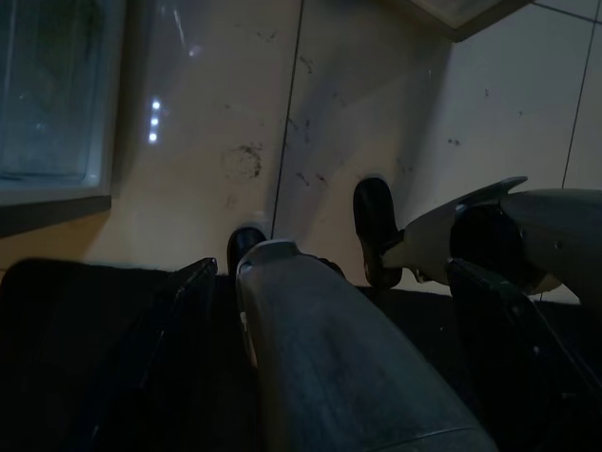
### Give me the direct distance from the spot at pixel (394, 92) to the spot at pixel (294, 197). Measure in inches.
Just about 9.5 in.

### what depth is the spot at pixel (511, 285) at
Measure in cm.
Close to 8.8 cm.

